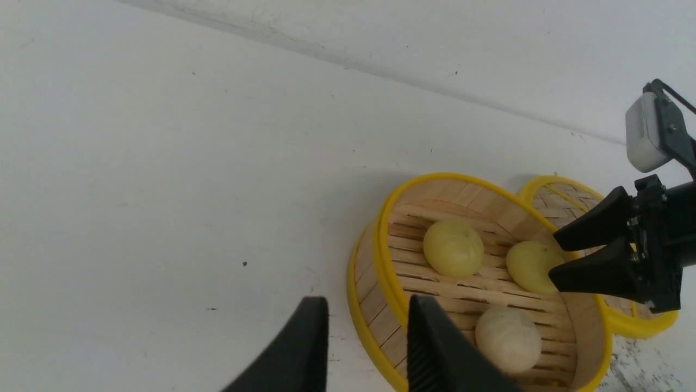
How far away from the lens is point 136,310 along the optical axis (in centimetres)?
32.2

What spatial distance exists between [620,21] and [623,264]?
18.00 inches

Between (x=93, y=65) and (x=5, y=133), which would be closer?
(x=5, y=133)

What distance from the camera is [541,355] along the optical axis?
0.395 m

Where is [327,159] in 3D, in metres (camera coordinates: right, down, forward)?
(-0.024, -0.043, 0.494)

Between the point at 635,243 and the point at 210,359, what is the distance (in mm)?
306

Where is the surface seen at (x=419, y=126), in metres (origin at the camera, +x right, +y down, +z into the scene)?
(0.085, -0.093, 0.604)

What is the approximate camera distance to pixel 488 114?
69.8 centimetres

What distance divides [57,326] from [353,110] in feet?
1.217

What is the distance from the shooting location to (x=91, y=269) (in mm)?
326

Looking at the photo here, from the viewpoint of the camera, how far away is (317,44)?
2.023ft

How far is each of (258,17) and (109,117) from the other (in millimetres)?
245

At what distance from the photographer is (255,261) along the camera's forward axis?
0.382 meters

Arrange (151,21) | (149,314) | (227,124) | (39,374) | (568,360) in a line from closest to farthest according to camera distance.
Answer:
1. (39,374)
2. (149,314)
3. (568,360)
4. (227,124)
5. (151,21)

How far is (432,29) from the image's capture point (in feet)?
2.050

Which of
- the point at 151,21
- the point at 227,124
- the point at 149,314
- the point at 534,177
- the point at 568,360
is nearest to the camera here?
the point at 149,314

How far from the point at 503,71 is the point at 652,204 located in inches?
15.31

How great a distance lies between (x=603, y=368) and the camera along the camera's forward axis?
1.228 feet

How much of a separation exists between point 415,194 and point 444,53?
0.289 m

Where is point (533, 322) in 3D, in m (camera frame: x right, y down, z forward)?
(0.143, 0.095, 0.387)

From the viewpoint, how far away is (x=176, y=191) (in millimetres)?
391

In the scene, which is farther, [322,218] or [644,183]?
[322,218]

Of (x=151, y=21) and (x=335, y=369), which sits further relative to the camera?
(x=151, y=21)
